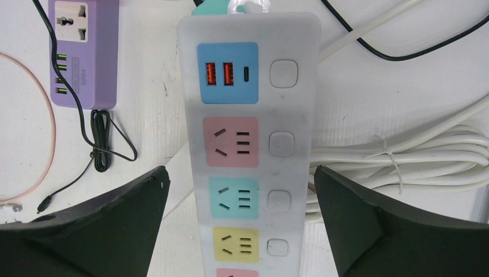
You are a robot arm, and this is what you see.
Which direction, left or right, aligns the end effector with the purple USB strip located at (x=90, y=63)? left
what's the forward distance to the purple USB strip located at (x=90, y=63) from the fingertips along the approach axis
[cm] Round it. 12 cm
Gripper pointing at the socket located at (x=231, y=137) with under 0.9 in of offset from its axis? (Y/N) Y
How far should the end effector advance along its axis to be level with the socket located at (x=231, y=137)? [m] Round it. 0.02 m
